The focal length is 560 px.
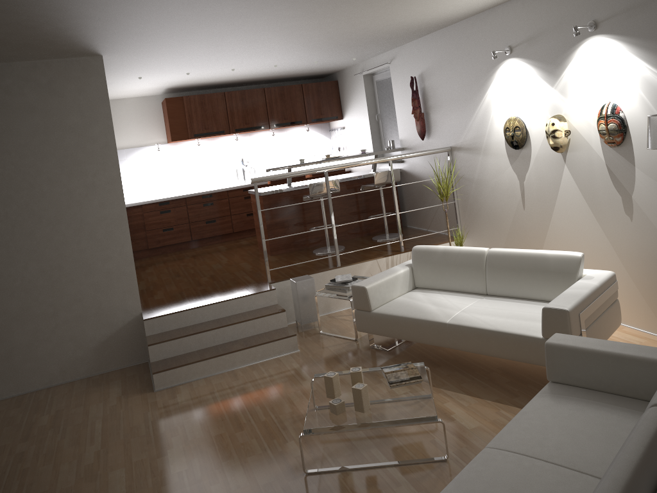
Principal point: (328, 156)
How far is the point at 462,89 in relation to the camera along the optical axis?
599cm

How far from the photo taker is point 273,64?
23.4 feet

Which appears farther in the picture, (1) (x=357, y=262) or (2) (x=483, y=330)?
(1) (x=357, y=262)

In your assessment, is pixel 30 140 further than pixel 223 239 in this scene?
No

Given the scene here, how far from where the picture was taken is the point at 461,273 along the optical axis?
4579 millimetres

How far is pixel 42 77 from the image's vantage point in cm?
486

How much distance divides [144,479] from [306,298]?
234 centimetres

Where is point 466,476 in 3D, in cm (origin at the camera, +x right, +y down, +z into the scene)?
(55, 128, 224)

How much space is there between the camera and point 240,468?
10.5 feet

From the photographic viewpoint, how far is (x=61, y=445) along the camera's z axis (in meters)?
3.78

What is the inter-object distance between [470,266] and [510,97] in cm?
173

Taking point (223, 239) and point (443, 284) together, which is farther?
point (223, 239)

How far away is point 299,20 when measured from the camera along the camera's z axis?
4.73 m

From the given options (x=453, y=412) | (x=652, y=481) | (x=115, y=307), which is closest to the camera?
(x=652, y=481)

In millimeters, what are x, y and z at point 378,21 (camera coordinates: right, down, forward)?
(470, -1259, 5240)

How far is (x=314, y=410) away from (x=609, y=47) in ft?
10.8

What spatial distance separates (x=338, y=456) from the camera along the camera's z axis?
320 centimetres

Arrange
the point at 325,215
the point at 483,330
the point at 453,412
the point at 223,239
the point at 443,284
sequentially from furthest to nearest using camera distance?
the point at 223,239, the point at 325,215, the point at 443,284, the point at 483,330, the point at 453,412

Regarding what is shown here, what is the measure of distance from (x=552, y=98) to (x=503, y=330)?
2.13m

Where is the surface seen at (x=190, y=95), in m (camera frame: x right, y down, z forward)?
(-2.17, -0.97, 8.86)

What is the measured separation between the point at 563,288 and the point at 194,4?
323 cm

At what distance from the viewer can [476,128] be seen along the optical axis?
5859mm

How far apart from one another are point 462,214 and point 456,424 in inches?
126
